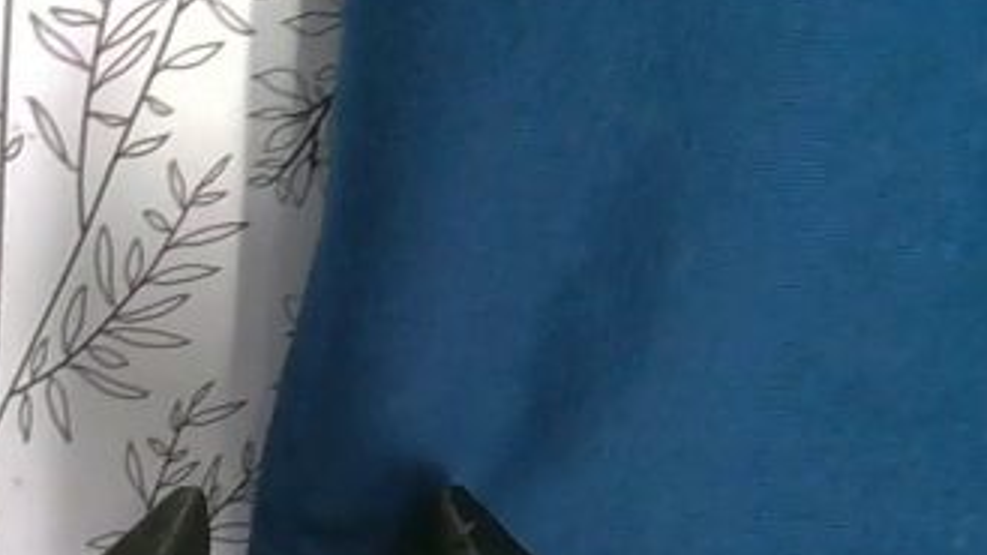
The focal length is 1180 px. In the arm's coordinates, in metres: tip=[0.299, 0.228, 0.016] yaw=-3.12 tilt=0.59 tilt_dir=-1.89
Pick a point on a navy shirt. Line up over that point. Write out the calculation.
Navy shirt: pixel (805, 223)
Spot straight below the gripper: (311, 506)
Error right in the picture ~ 0.065 m
Error up in the picture ~ 0.034 m
Picture right, in the arm's axes = (cos(yaw), sin(yaw)) = (cos(-3.12), sin(-3.12)) = (-1.000, -0.022)
Picture up, in the arm's axes = (-sin(yaw), cos(yaw)) = (0.022, -1.000)
Move = error right * picture right + error up * picture up = 0.065 * (-1.000, -0.022) + 0.034 * (0.022, -1.000) = (-0.064, -0.035) m
New position = tip + move = (0.299, 0.228) + (-0.064, -0.035) = (0.235, 0.193) m
Length of the move = sqrt((-0.064)**2 + (-0.035)**2) = 0.073 m
Lined up to begin with (within 0.02 m)? 0.073 >= 0.02, so no
